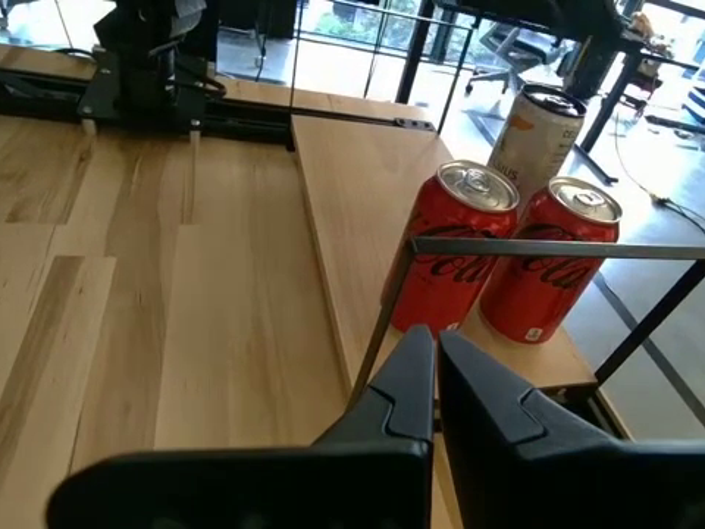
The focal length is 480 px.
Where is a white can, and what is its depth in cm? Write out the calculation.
Position in the image: (545, 116)
Edge pixels: (502, 131), (565, 159)
Apparent size = √((565 - 502)² + (159 - 131)²) = 69 px
Real size ≈ 5.2 cm
Depth = focal length · real size / apparent size = 480 · 5.2 / 69 = 36.2 cm
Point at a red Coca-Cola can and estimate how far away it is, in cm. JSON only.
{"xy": [535, 287], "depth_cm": 33.5}
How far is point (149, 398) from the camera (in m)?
0.314
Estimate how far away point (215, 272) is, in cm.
41.3
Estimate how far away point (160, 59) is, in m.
0.511
